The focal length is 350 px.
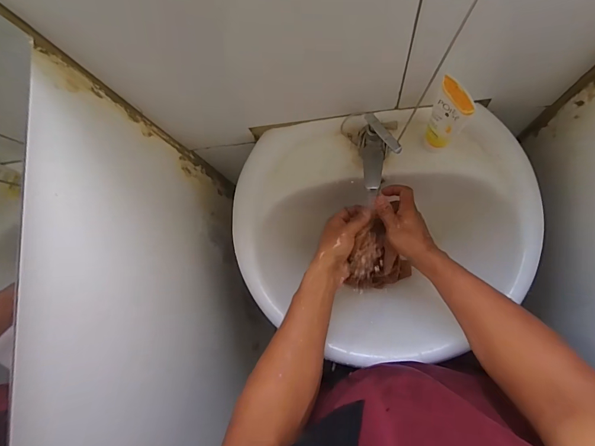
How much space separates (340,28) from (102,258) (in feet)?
1.426

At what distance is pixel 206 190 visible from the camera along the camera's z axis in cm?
70.8

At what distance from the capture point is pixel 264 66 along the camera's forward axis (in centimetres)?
53.9

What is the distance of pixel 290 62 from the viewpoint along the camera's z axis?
1.759ft

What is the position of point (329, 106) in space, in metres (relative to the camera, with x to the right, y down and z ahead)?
(0.053, -0.190, 0.566)

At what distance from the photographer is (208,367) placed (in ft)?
1.954

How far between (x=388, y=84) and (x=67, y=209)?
0.449m

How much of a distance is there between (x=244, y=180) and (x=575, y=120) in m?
0.526

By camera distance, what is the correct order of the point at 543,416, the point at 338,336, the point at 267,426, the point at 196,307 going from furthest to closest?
the point at 196,307
the point at 338,336
the point at 267,426
the point at 543,416

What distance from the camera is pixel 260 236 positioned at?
0.567 metres

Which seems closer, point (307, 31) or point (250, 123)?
point (307, 31)

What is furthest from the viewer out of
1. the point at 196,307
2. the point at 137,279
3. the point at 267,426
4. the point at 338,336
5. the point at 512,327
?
the point at 196,307

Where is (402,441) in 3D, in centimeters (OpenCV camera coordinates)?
(8.8, 18.2, 28.5)

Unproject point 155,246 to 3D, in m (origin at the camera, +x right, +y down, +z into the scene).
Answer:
(-0.200, 0.034, 0.526)

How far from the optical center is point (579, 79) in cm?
47.8

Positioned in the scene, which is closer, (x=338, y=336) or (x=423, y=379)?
(x=423, y=379)

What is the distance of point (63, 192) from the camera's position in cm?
36.8

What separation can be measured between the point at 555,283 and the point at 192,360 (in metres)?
0.606

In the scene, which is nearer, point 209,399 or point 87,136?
point 87,136

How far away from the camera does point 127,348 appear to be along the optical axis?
43.2cm

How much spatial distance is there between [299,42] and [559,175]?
47.5 cm

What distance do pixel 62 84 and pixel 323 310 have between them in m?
0.394

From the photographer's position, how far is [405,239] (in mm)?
482
